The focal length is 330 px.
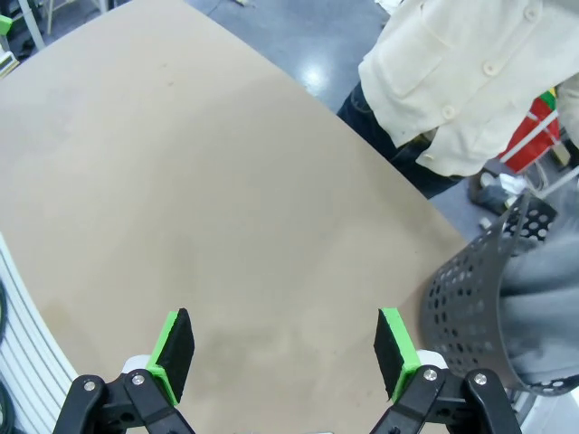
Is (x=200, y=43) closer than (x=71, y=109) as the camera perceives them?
No

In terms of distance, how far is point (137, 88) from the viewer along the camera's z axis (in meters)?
0.526

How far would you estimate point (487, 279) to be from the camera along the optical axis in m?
0.289

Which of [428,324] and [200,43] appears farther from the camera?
[200,43]

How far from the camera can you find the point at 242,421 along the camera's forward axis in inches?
14.59

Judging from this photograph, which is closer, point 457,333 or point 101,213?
point 457,333

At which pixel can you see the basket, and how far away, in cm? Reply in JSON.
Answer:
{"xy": [466, 299], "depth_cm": 32.4}

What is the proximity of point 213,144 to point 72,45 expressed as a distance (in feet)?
1.546

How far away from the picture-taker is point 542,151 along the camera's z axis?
1.596m

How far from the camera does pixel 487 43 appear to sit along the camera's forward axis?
353 mm

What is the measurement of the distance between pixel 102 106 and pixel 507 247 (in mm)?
643

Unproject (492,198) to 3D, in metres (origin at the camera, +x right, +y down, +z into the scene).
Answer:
(1.145, -0.162, 1.599)

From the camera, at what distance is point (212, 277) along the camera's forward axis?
0.432 m

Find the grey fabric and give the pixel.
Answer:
[545, 303]

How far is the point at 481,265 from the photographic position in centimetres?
30.8

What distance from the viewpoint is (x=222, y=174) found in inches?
19.25

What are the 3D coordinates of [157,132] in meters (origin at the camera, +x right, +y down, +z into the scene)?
(-0.216, -0.157, 0.499)

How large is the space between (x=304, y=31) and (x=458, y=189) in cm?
138.8

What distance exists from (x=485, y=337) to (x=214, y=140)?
1.534 ft
